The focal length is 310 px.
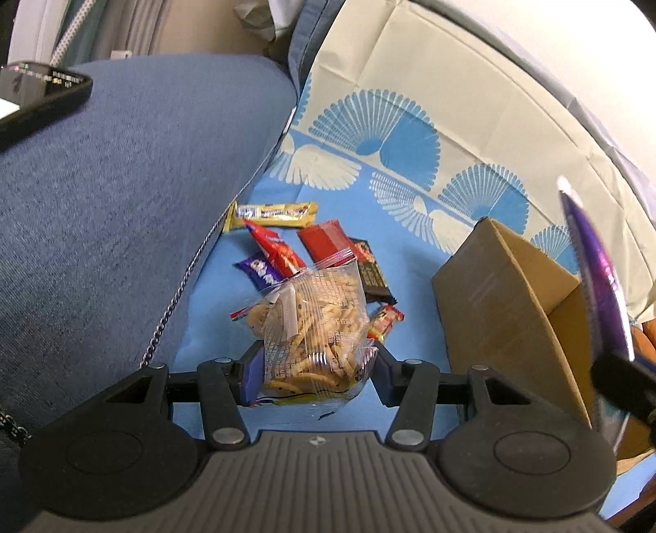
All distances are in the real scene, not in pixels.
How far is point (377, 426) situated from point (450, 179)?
1.807 feet

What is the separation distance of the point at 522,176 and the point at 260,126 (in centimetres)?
62.1

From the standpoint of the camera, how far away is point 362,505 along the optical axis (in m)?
0.041

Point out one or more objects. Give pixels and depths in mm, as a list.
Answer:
- cardboard box [504, 312]: 270 mm
- blue sheet [402, 254]: 461 mm

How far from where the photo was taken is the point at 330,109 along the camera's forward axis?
1.751ft

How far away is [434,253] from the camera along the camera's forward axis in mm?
507

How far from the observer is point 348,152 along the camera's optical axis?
1.909 ft

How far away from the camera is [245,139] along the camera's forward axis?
27.0cm

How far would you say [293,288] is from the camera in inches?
6.35

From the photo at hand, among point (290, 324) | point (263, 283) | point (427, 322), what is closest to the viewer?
point (290, 324)

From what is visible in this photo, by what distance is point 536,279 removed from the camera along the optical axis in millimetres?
413

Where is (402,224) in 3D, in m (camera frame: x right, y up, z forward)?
(0.152, 0.090, 0.542)

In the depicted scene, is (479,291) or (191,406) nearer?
(191,406)

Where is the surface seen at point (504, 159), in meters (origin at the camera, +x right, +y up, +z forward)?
(0.424, 0.261, 0.573)

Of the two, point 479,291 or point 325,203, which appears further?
point 325,203

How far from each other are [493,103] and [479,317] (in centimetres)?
51.6

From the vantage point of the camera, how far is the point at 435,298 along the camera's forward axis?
1.349 feet

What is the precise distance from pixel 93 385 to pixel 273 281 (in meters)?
0.198
